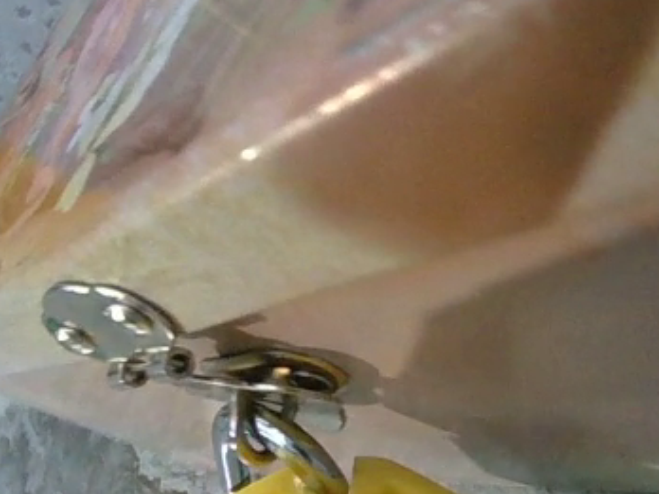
- Measure the spot at (569, 464) to the spot at (317, 303), straight line. Answer in m. Number only.
= 0.049
- I need to know: is the spot at (317, 303) over 0.04 m from the camera? True or false?
= true
- hey which is further back, the spot at (434, 464) or the spot at (135, 476)
= spot at (135, 476)
- How far from the camera would you say the spot at (544, 455) is? Answer in m. Number only.
= 0.099
- How far does the camera sit from the spot at (569, 464)? Answer in m. Number only.
= 0.100
- Say the depth of the spot at (377, 409). Answer in m. Number only.
= 0.098
- Distance of the spot at (347, 288) from the lens? Answer in m. Number only.
= 0.067
